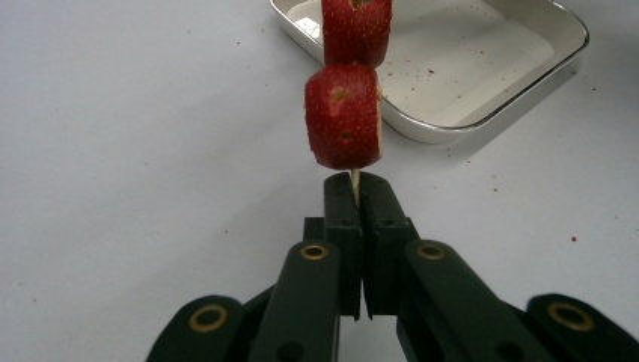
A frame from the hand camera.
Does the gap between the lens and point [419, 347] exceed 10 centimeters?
no

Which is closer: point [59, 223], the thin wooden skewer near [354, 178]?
the thin wooden skewer near [354, 178]

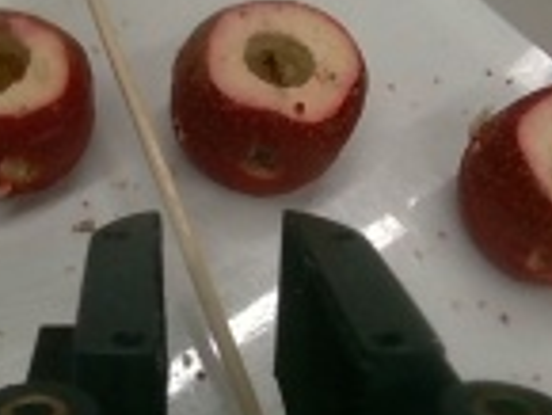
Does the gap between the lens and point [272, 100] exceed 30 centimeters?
no

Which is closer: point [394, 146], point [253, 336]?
point [253, 336]

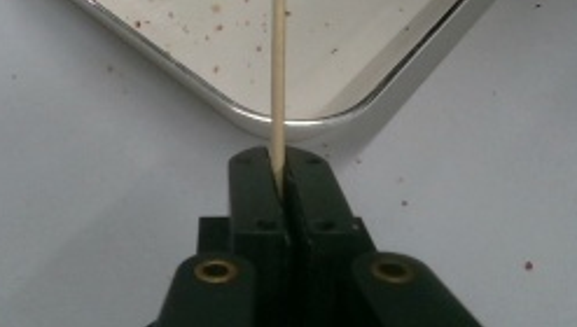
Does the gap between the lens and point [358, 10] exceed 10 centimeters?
yes

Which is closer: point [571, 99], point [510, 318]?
point [510, 318]

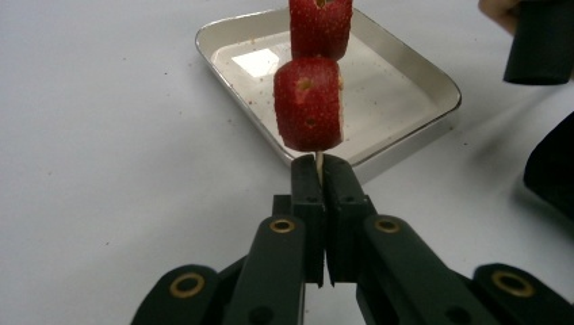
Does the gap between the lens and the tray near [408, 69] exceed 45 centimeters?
no

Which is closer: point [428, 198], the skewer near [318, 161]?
the skewer near [318, 161]

